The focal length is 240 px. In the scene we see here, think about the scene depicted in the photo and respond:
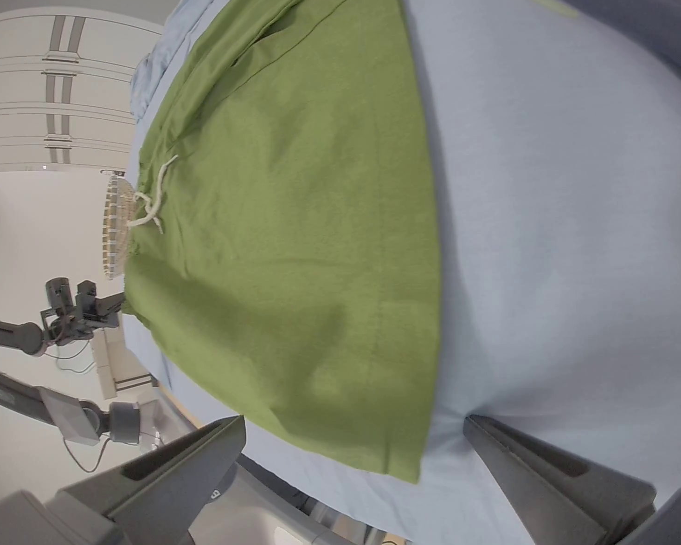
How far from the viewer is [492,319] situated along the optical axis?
66 mm

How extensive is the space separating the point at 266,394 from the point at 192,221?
6.72 inches

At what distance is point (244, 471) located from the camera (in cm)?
19.3

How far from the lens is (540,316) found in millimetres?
57

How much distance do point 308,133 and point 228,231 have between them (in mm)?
85

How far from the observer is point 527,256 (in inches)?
2.33

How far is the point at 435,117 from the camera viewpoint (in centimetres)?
7.3

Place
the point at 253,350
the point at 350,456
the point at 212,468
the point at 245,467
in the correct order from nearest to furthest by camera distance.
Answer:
the point at 212,468 < the point at 350,456 < the point at 253,350 < the point at 245,467

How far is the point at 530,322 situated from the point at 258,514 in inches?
9.49

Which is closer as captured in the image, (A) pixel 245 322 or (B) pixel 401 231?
(B) pixel 401 231

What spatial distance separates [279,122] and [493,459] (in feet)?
0.606

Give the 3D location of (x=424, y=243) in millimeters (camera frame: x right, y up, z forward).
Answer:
(28, 10, 78)

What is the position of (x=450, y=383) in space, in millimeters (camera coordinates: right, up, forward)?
(39, -38, 74)

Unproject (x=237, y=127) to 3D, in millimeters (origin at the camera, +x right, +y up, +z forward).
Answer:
(-77, 109, 161)

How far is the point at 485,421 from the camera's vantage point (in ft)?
0.210

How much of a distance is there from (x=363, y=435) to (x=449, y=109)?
0.124m

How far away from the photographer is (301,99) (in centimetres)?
11.7

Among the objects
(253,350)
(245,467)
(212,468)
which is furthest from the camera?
(245,467)

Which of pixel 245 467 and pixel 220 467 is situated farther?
pixel 245 467

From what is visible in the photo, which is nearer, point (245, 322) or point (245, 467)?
point (245, 322)

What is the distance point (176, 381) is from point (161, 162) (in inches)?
11.20

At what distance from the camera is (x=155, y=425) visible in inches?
12.90

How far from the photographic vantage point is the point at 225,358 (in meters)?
0.121
